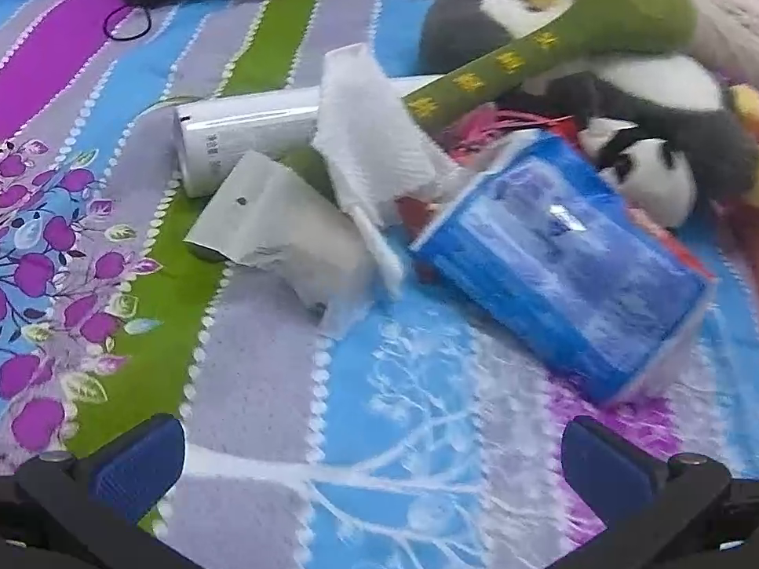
<question>Quick one: is the blue plastic pack under 0.2 metres wide?</question>
<answer>yes</answer>
<question>Please determine how far apart the small panda plush seen at (651, 168) and the green plush mallet seen at (556, 41) are. I need it in m.</question>
<answer>about 0.13 metres</answer>
<question>Roughly how far is the blue plastic pack seen at (556, 270) from the grey-and-white plush penguin seen at (658, 105) in the actual scene in m?</question>
<answer>about 0.19 metres</answer>
